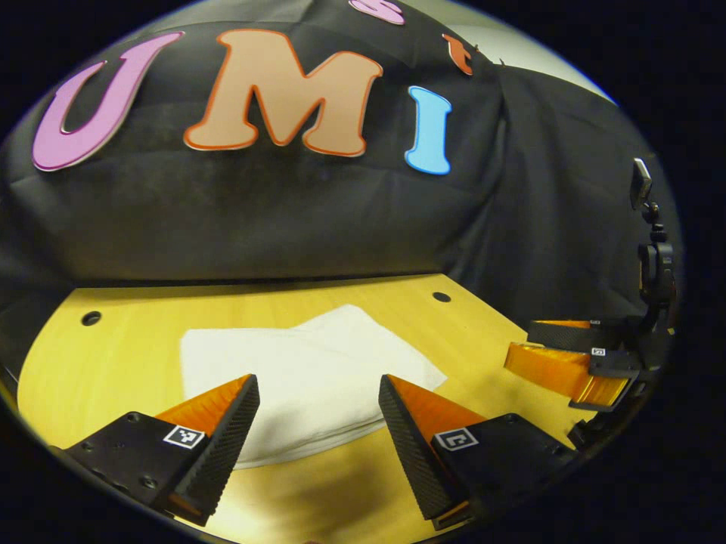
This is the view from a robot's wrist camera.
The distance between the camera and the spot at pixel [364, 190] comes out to 44.0 centimetres.
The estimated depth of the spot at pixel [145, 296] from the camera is 36.1 centimetres.
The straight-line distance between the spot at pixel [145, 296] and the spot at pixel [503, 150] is 113.1 centimetres.
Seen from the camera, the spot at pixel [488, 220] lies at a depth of 72.8 centimetres.
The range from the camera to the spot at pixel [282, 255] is 42.6 centimetres.
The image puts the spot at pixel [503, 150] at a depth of 63.1 centimetres.
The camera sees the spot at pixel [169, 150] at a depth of 22.3 centimetres.
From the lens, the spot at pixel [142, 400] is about 16.9 centimetres away.
